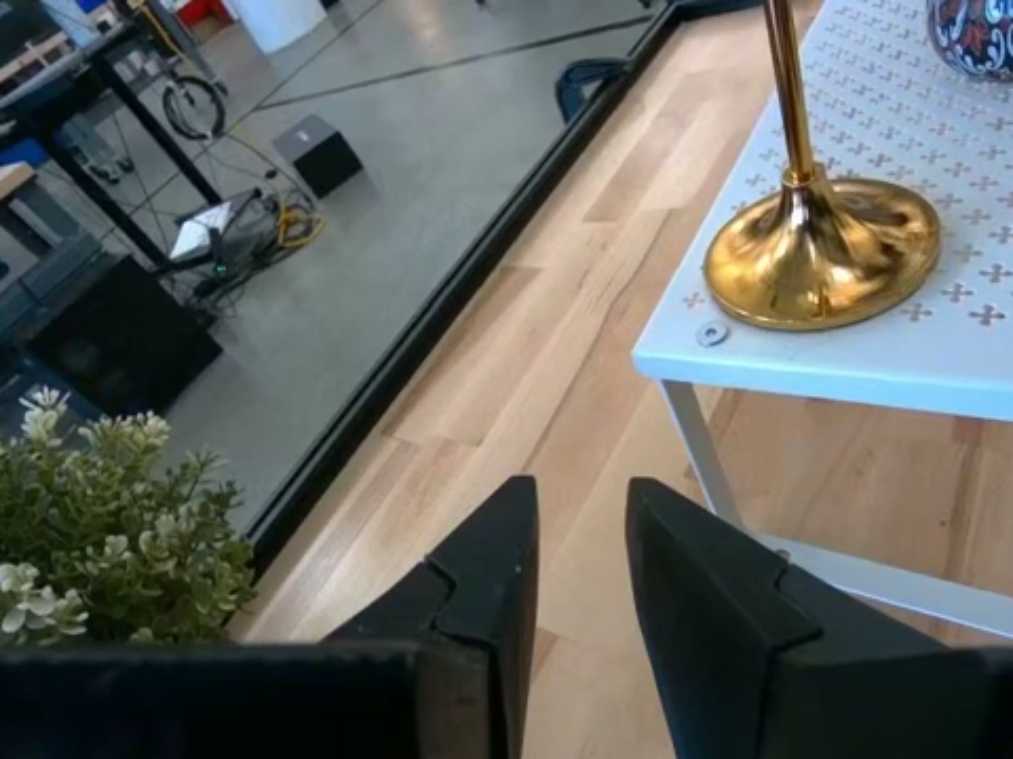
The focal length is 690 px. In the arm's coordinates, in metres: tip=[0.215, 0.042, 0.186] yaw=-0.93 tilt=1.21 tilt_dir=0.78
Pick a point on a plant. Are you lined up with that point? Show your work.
Plant: at (20, 540)
Where the gripper would land if lowered straight down: below the image
Gap right in the image ≈ -0.226 m
Gap up in the image ≈ 0.079 m
Image right, in the arm's axes = (cos(yaw), sin(yaw)) = (cos(-0.93), sin(-0.93)) = (0.598, -0.802)
Image up, in the arm's axes = (-sin(yaw), cos(yaw)) = (0.802, 0.598)
Move = gap right × image right + gap up × image up = -0.226 × (0.598, -0.802) + 0.079 × (0.802, 0.598) = (-0.072, 0.228) m
Target = tip + move = (0.215, 0.042) + (-0.072, 0.228) = (0.143, 0.270) m
Distance to move = √((-0.072)² + 0.228²) = 0.239 m
Lined up (within 0.02 m)? 0.239 ≥ 0.02, so no
